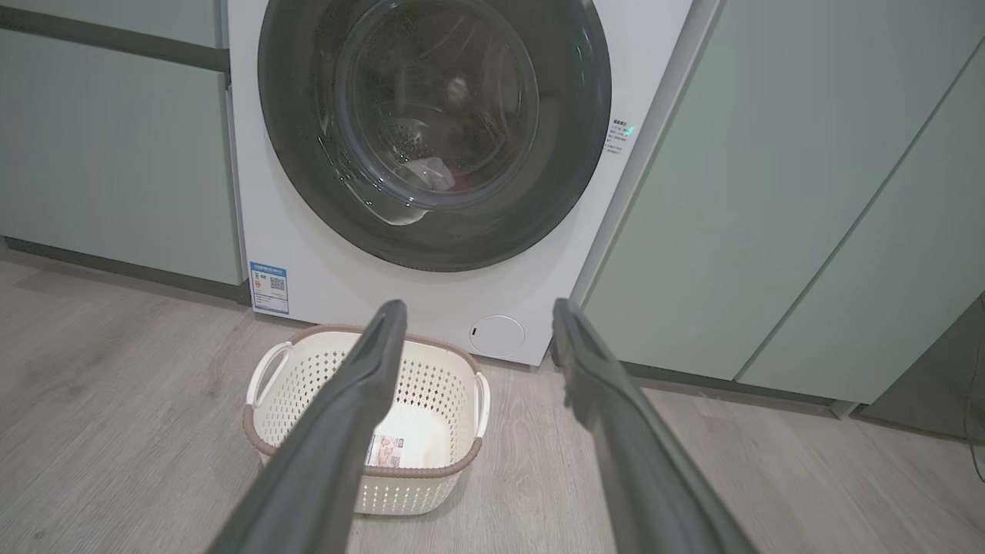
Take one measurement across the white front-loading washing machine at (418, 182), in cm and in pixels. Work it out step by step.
Physical span ≈ 61.4 cm
Opposite edges: (238, 182), (617, 182)
Apparent span = 617 − 238 = 379 px
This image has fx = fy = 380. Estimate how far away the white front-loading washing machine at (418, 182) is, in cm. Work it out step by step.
Depth = focal length × physical span / apparent span = 380 × 61.4 / 379 = 61.6 cm
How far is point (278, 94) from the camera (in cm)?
51.6
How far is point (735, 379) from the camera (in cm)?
85.4
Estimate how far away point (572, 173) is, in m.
0.558
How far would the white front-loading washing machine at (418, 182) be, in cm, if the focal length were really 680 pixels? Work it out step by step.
Depth = focal length × physical span / apparent span = 680 × 61.4 / 379 = 110.2 cm
